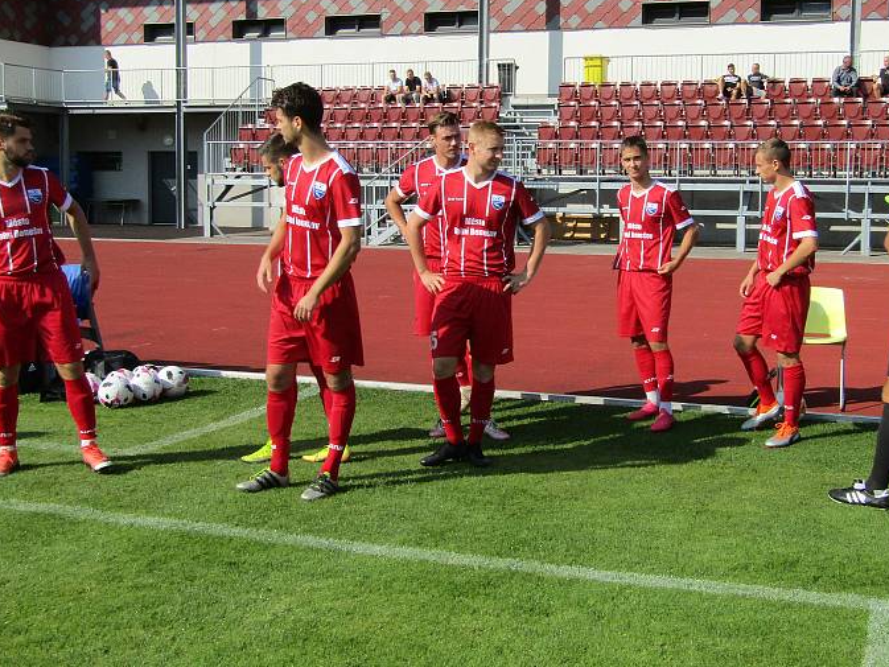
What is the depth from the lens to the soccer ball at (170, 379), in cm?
735.5
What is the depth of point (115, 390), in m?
7.10
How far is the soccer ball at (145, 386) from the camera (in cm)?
721.9
